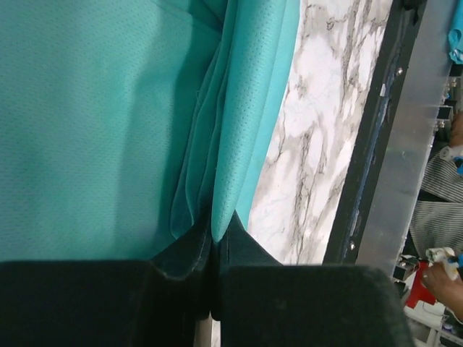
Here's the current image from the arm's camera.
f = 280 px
end effector to the fabric at (140, 104) axial = 16 mm
fingertip-to-fabric at (140, 104) lateral offset = 32 mm left
